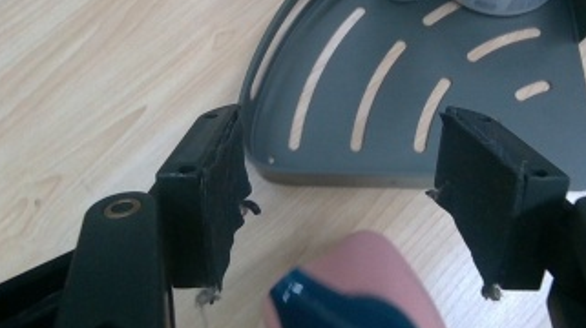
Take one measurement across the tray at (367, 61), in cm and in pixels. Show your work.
True span: about 21.4 cm
Opposite edges: (260, 44), (579, 59)
Span in the image = sqrt((579 - 260)^2 + (59 - 44)^2) = 319 px
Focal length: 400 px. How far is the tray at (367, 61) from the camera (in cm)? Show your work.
Depth = focal length * true span / span in the image = 400 * 21.4 / 319 = 26.8 cm
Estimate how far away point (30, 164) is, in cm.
27.0
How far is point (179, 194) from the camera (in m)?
0.074
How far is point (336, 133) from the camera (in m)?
0.261
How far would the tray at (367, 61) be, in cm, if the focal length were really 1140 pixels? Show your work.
Depth = focal length * true span / span in the image = 1140 * 21.4 / 319 = 76.5 cm
